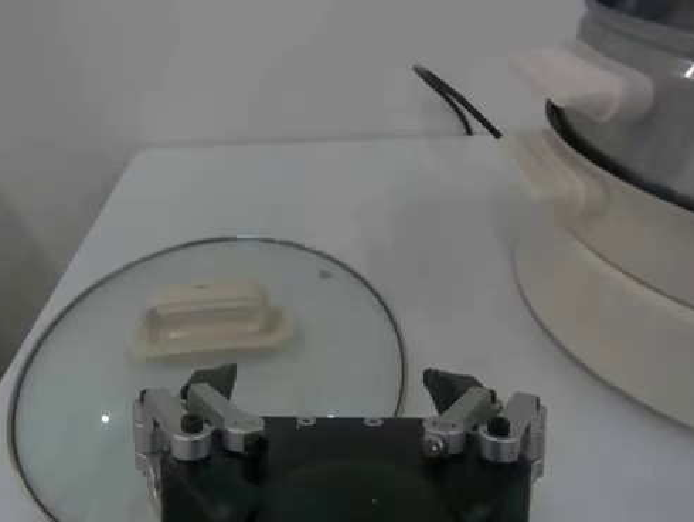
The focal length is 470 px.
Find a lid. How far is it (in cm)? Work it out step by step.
Pixel: (330, 372)
Opposite edges: (10, 449), (372, 290)
Apparent span = sqrt((372 - 10)^2 + (449 - 290)^2) = 395 px
Physical span ≈ 27.8 cm
Depth = focal length * physical span / apparent span = 470 * 27.8 / 395 = 33.1 cm
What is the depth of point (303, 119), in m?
0.603
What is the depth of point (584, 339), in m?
0.318
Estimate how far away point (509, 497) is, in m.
0.129
